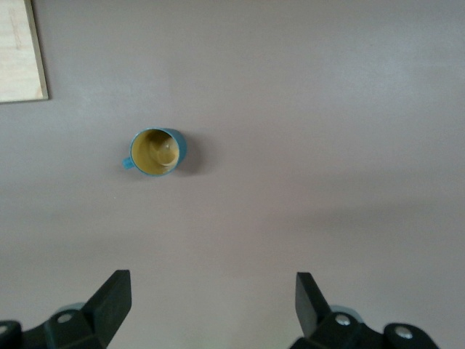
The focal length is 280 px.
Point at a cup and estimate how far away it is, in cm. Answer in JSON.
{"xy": [158, 149], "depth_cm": 55.6}
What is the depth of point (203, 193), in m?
0.575
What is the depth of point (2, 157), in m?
0.559
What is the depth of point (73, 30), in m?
0.517
